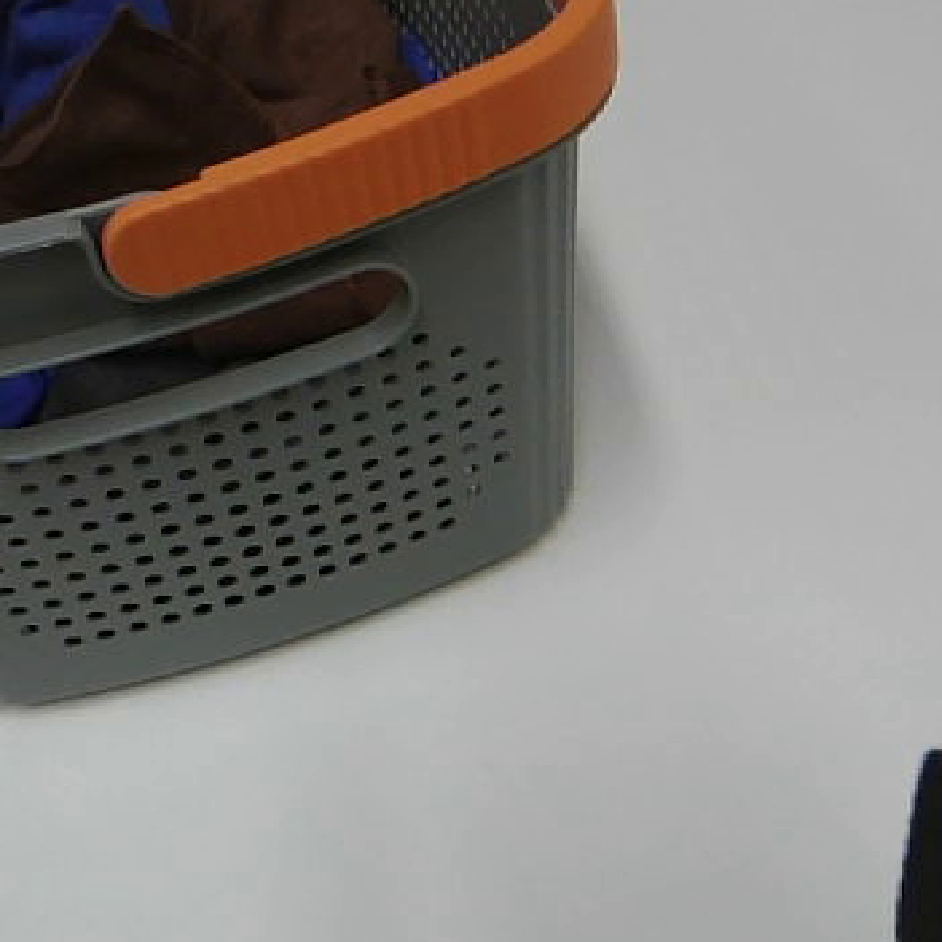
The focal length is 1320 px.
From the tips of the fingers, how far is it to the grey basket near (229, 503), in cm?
The grey basket near (229, 503) is 26.5 centimetres away.

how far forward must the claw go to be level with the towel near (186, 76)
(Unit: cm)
40.4 centimetres in the pointing direction.

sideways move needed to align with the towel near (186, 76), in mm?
Something like 65 millimetres to the left.

